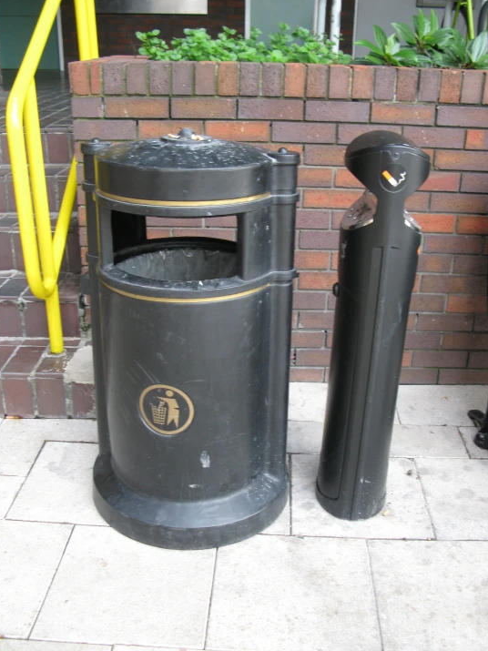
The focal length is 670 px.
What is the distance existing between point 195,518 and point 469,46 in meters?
2.42

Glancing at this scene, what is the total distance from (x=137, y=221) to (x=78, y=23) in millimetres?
1415

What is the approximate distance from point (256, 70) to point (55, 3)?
2.95ft

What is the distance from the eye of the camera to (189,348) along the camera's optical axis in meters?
2.15

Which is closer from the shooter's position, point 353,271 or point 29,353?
point 353,271

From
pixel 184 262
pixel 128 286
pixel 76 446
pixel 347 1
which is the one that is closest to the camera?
pixel 128 286

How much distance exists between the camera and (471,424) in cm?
319

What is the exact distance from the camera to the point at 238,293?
2133 millimetres

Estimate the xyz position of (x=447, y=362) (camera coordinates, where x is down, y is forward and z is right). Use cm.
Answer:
(20, 349, 106)

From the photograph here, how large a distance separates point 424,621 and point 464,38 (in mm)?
2921

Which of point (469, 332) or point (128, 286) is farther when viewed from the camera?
point (469, 332)

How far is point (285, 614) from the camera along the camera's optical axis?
2151mm

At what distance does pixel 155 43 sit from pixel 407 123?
127 centimetres

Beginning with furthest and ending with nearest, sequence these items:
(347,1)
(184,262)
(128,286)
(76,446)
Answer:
(347,1)
(76,446)
(184,262)
(128,286)

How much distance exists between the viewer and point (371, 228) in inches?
85.3

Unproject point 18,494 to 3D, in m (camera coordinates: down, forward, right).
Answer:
(0.68, 2.68, -0.90)

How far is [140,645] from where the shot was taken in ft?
6.67

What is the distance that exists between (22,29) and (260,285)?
8.87 m

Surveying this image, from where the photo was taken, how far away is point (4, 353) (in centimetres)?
334

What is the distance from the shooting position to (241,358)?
2.24 m

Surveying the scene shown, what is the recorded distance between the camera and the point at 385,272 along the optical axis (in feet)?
7.24

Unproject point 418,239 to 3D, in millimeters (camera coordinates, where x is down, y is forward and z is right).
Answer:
(-282, 2201, 575)

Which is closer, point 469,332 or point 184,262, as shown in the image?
point 184,262
